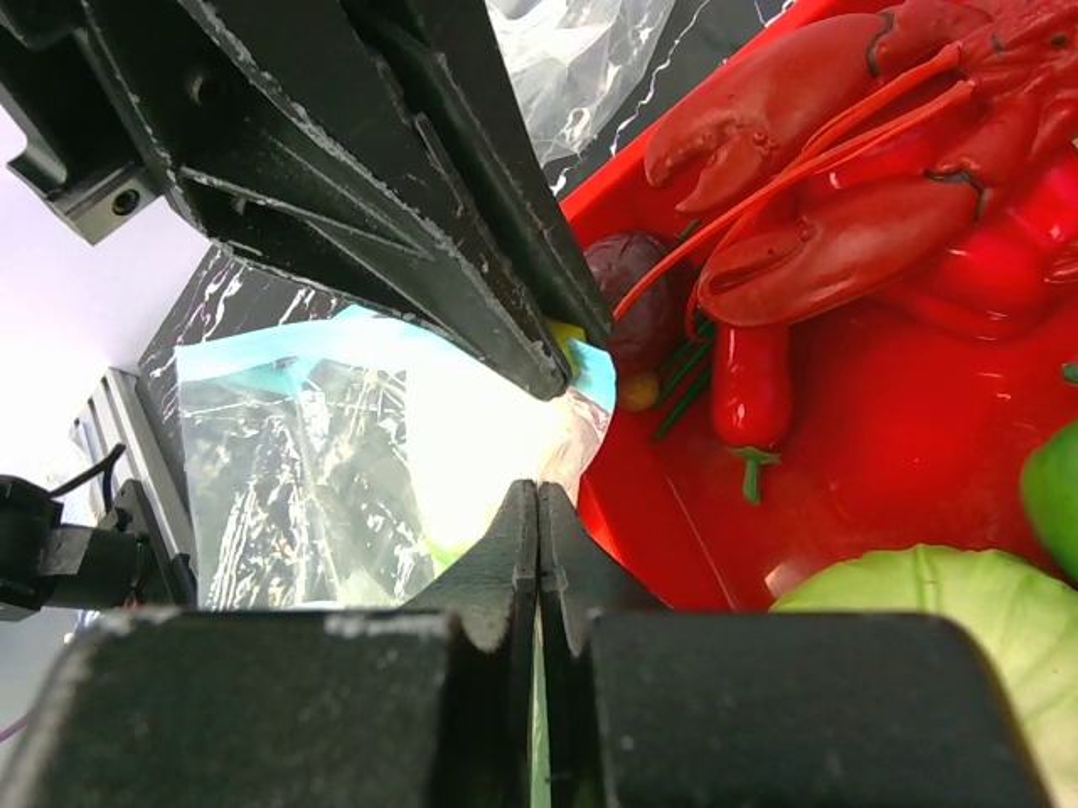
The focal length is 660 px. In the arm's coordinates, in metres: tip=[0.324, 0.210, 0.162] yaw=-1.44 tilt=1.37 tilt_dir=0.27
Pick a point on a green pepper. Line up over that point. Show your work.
Green pepper: pixel (1050, 472)
Going straight down, the gripper lands at: (746, 597)
Offset right in the image ≈ 0.101 m
Offset up in the image ≈ 0.009 m
Image right, in the arm's axes = (cos(yaw), sin(yaw)) = (cos(-1.44), sin(-1.44)) = (0.130, -0.991)
Image up, in the arm's axes = (-sin(yaw), cos(yaw)) = (0.991, 0.130)
Move = offset right · image right + offset up · image up = 0.101 · (0.130, -0.991) + 0.009 · (0.991, 0.130) = (0.022, -0.099) m
New position = tip + move = (0.324, 0.210) + (0.022, -0.099) = (0.346, 0.111) m
Length of the move = √(0.022² + (-0.099)²) = 0.101 m
Lined up to begin with (within 0.02 m)? 0.101 ≥ 0.02, so no
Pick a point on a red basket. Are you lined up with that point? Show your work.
Red basket: pixel (918, 425)
Going straight down, the gripper lands at: (746, 597)
Offset right in the image ≈ 0.074 m
Offset up in the image ≈ 0.054 m
Image right, in the arm's axes = (cos(yaw), sin(yaw)) = (cos(-1.44), sin(-1.44)) = (0.130, -0.991)
Image up, in the arm's axes = (-sin(yaw), cos(yaw)) = (0.991, 0.130)
Move = offset right · image right + offset up · image up = 0.074 · (0.130, -0.991) + 0.054 · (0.991, 0.130) = (0.063, -0.066) m
New position = tip + move = (0.324, 0.210) + (0.063, -0.066) = (0.387, 0.144) m
Length of the move = √(0.063² + (-0.066)²) = 0.091 m
Lined up (within 0.02 m)? 0.091 ≥ 0.02, so no
